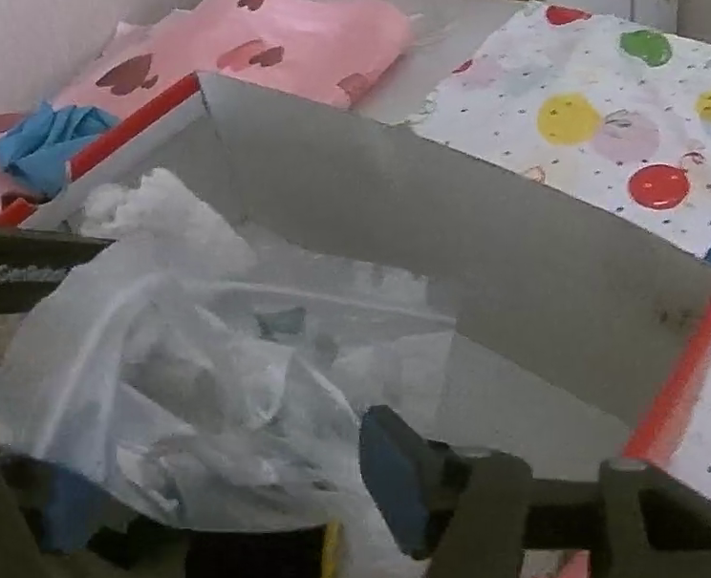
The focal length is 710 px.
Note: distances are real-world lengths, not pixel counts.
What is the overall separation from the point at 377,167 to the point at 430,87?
0.661ft

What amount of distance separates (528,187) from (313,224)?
15.0 cm

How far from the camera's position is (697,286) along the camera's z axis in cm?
22.0

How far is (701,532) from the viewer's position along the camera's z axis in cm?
7.8

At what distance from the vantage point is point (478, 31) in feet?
1.72

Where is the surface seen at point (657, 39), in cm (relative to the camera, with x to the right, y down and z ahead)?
(23.6, -18.4, 48.7)

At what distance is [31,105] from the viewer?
0.59m

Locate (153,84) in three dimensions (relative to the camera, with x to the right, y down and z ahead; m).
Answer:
(-0.164, -0.169, 0.553)

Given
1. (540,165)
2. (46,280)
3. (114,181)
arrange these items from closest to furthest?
1. (46,280)
2. (114,181)
3. (540,165)

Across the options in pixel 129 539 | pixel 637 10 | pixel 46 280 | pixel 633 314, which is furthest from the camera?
pixel 637 10

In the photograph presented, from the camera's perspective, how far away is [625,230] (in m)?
0.23

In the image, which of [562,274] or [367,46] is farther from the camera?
[367,46]

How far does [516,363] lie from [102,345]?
0.23 metres

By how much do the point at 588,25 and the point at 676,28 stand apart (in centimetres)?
72.4

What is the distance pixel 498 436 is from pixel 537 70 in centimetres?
28.3

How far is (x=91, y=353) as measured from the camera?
131mm

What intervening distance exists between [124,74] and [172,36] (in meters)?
0.06

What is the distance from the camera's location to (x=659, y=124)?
423 millimetres

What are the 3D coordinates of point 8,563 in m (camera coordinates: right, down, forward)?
(-0.034, 0.029, 0.063)

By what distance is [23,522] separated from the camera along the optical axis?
0.234ft

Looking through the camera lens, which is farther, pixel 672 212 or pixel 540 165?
pixel 540 165

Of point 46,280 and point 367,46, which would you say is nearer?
point 46,280

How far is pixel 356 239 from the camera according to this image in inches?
14.07
